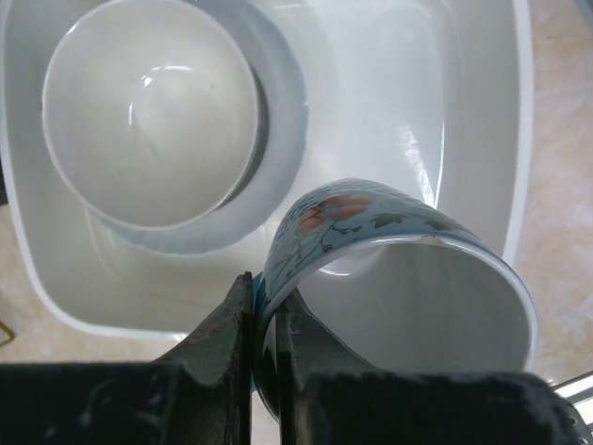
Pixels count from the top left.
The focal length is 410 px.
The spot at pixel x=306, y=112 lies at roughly 11.9 inches from the camera.
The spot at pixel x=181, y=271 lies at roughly 14.7 inches from the camera.
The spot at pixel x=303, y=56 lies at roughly 13.2 inches from the camera.
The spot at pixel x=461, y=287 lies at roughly 5.9 inches from the camera.
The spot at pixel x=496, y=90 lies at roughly 10.8 inches from the camera.
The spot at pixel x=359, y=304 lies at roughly 7.2 inches from the camera.
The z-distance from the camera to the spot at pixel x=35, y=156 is 12.2 inches.
